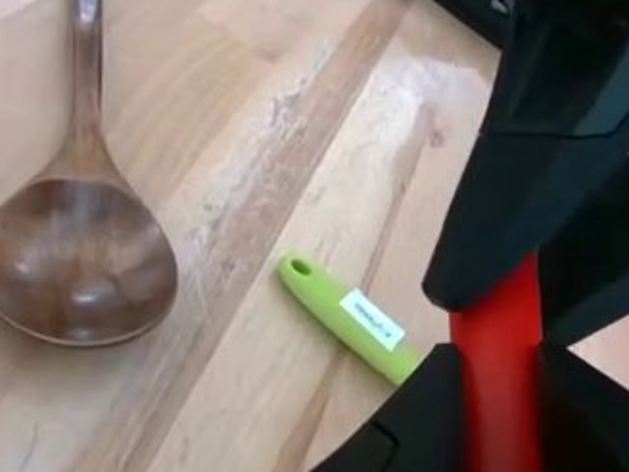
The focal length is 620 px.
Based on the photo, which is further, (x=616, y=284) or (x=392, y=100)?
(x=392, y=100)

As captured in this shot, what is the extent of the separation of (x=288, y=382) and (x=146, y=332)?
2.15 inches

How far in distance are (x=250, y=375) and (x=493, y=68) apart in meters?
0.327

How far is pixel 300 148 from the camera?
32.0 cm

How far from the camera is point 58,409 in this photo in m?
0.208

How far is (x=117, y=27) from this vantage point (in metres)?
0.314

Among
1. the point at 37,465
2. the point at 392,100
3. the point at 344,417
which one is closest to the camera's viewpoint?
the point at 37,465

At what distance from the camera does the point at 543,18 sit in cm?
12.1

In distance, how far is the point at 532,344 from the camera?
99mm

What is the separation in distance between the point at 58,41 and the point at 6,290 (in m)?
0.136

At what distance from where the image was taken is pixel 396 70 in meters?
0.400

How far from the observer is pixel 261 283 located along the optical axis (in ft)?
0.871

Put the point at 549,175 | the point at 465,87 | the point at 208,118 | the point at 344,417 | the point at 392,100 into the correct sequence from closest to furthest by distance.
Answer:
the point at 549,175
the point at 344,417
the point at 208,118
the point at 392,100
the point at 465,87

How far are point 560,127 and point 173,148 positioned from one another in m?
0.211

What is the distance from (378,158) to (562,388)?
0.887ft

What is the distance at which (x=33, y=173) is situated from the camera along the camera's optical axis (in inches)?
9.91

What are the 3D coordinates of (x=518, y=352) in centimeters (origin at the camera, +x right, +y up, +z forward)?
(3.4, -2.0, 9.9)

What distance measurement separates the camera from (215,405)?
227mm

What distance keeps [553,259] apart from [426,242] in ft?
0.640

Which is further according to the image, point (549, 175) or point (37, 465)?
point (37, 465)

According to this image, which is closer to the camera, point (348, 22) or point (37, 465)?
point (37, 465)

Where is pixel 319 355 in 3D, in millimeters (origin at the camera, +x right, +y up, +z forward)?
(3, -49, 256)

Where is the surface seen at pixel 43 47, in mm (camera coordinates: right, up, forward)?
(-111, 79, 288)
